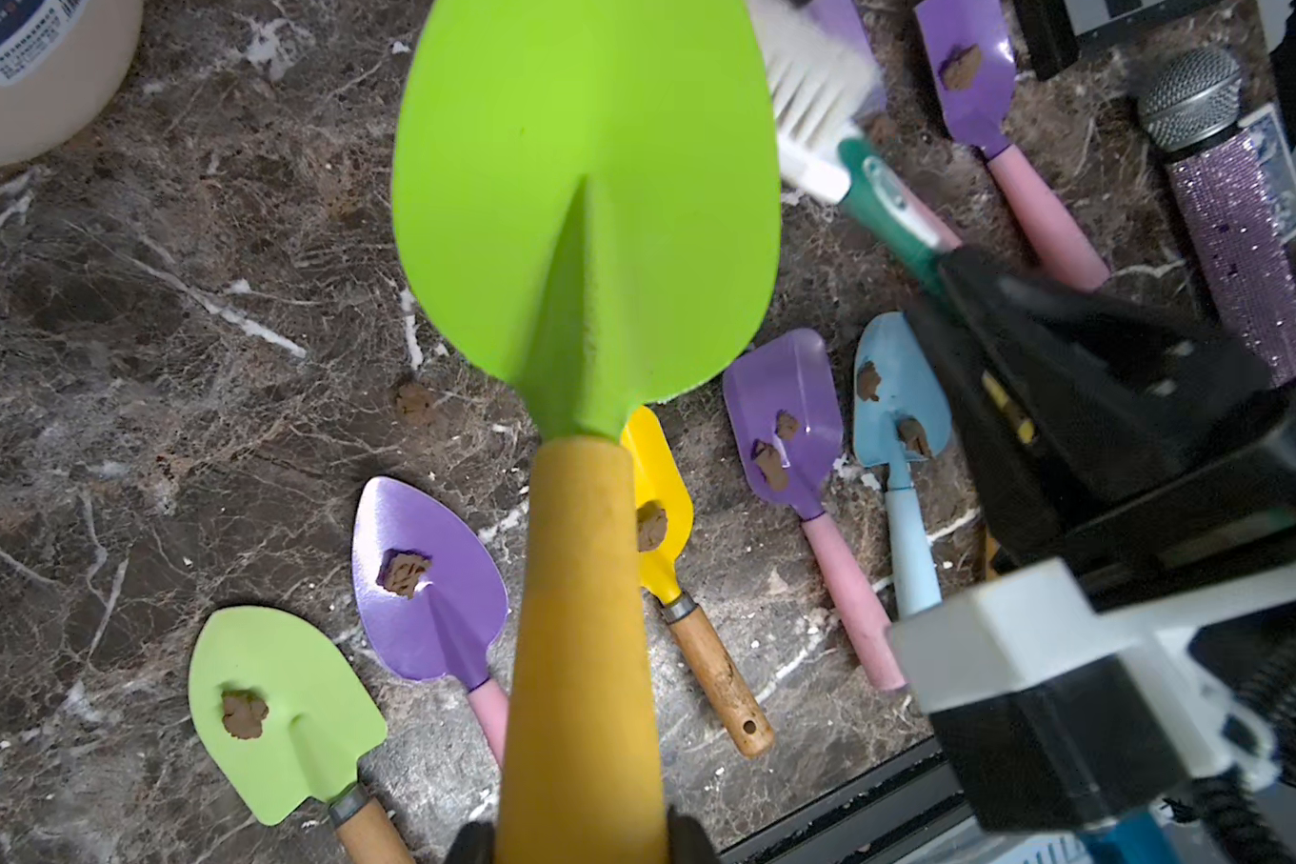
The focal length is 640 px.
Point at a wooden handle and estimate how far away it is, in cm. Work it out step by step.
Pixel: (693, 632)
Endpoints: (684, 616), (763, 752)
Size in the image = sqrt((763 - 684)^2 + (752 - 616)^2) = 157 px
Physical size ≈ 8.0 cm
Distance from the camera = focal length * physical size / size in the image = 640 * 8.0 / 157 = 32.6 cm
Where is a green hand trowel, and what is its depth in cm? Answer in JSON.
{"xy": [288, 720], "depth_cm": 31.5}
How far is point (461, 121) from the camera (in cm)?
11.0
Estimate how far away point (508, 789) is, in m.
0.081
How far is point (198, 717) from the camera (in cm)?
30.1
